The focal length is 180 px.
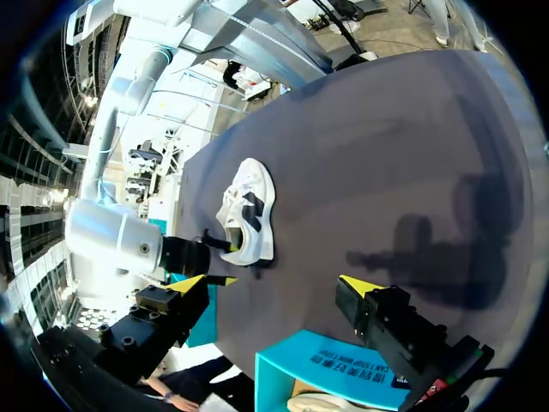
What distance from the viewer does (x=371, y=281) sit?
270mm

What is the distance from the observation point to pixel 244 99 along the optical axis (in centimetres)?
226.1

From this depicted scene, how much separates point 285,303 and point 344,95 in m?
0.520

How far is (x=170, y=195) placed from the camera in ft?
5.829

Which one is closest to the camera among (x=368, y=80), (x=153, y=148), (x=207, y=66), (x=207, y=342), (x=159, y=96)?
(x=368, y=80)

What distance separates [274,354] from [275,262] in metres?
0.231

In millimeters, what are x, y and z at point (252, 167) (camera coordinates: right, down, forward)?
(-52, -108, 455)

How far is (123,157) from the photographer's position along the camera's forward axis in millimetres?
3909

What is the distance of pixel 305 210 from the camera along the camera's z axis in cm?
39.6

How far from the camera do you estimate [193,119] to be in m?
3.459

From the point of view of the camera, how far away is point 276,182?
0.471 metres

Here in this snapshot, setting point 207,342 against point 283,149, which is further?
point 207,342

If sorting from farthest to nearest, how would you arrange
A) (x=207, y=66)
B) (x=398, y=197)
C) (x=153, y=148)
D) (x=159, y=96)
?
(x=153, y=148) → (x=159, y=96) → (x=207, y=66) → (x=398, y=197)

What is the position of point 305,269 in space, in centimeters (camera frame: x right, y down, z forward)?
(7.1, 13.0, 37.4)

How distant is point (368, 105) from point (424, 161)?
0.172m

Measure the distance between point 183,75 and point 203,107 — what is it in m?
0.879

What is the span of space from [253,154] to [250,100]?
2.062 metres

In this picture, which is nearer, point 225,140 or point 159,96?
point 225,140

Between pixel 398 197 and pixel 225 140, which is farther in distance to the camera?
pixel 225 140

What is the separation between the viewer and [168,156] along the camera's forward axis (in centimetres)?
387.0

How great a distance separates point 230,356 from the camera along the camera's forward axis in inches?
21.01

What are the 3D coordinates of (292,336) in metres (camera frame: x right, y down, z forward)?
(0.042, 0.266, 0.312)

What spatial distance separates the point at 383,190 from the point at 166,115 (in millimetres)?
4493
